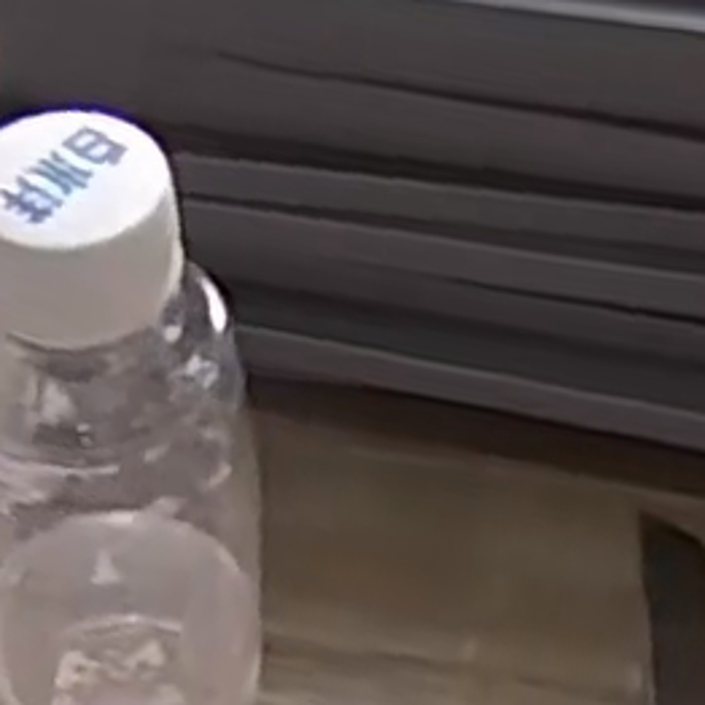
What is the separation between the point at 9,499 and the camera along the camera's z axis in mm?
283

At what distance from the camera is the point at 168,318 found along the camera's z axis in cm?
28.1

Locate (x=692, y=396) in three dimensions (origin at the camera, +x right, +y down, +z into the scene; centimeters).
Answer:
(11.1, 1.5, 59.1)

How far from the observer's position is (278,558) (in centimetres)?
46.0

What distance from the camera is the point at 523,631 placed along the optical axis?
0.44 m

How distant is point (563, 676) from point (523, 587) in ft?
0.11

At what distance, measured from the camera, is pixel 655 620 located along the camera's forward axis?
43.6 centimetres

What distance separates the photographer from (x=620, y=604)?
447 mm

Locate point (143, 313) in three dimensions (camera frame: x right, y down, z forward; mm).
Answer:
(-33, -6, 279)

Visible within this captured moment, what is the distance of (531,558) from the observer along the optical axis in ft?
1.54

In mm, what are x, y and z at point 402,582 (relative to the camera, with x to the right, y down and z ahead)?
(12, 59, 453)

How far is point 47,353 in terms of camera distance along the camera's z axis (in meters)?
0.28

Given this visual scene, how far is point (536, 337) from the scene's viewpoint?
0.57 metres
